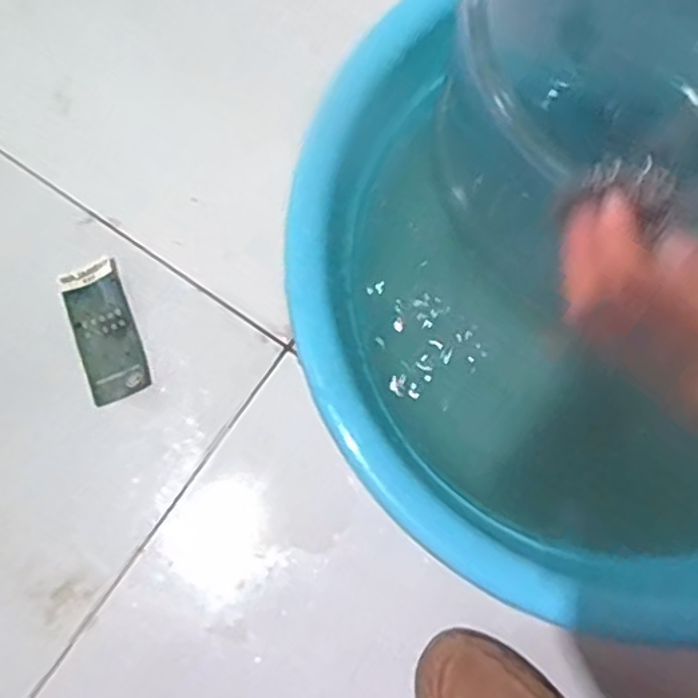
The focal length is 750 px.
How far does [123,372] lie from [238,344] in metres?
0.10

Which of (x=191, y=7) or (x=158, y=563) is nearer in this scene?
(x=158, y=563)

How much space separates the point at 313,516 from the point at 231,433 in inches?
3.63

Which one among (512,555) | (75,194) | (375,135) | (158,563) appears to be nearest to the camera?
(512,555)

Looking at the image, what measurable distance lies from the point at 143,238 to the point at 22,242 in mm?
101

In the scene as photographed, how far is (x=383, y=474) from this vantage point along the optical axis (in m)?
0.43

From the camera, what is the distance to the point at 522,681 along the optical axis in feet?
1.74

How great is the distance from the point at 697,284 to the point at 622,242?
0.109 feet

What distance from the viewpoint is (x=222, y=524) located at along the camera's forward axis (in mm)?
584

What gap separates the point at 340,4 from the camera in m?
0.69

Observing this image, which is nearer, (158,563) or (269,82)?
(158,563)

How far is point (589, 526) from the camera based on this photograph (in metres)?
0.56

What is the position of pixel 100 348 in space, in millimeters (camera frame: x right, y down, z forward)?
(-203, -1, 616)

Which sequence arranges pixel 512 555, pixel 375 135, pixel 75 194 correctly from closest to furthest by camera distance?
1. pixel 512 555
2. pixel 375 135
3. pixel 75 194

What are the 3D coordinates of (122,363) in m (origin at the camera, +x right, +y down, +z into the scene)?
(-0.184, 0.011, 0.613)

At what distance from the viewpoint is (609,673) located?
22.70 inches

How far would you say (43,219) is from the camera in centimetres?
63.7

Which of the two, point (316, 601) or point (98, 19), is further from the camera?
point (98, 19)

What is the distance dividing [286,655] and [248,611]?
1.87 inches

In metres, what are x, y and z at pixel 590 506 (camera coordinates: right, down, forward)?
(0.180, 0.117, 0.559)

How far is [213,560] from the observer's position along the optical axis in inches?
22.86

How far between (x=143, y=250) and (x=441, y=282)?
0.26 metres

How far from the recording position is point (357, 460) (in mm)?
437
